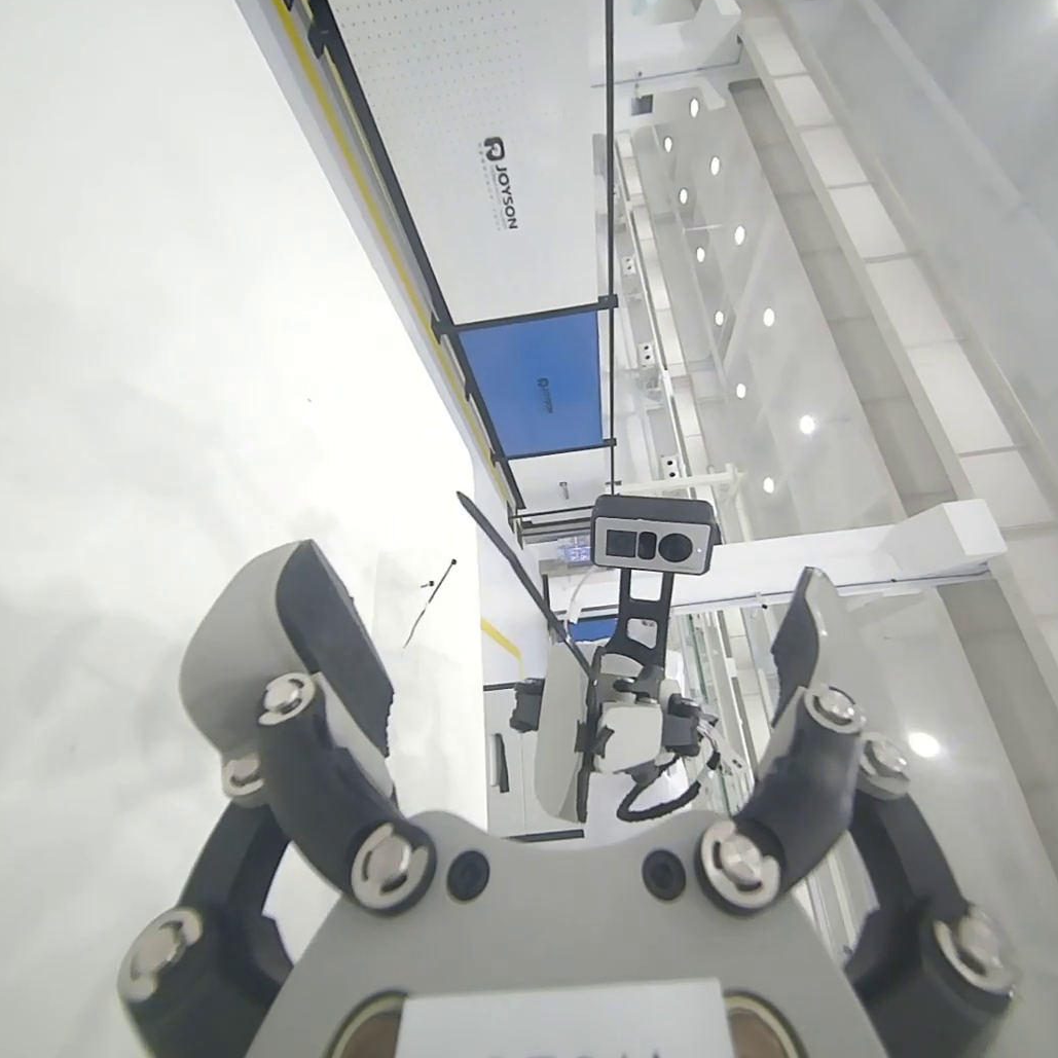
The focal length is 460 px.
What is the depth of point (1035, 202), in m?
2.465
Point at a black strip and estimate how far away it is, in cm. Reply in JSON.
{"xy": [608, 301], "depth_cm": 251.8}
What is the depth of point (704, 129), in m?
4.807
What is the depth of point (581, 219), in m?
2.109
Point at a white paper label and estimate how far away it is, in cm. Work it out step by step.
Position in the image: (635, 1018)
Edges: (402, 1018), (725, 1018)
Size in pixels = 725 - 402 = 323 px
Physical size ≈ 3.2 cm
Depth = focal length · physical size / size in pixels = 460 · 3.2 / 323 = 4.6 cm
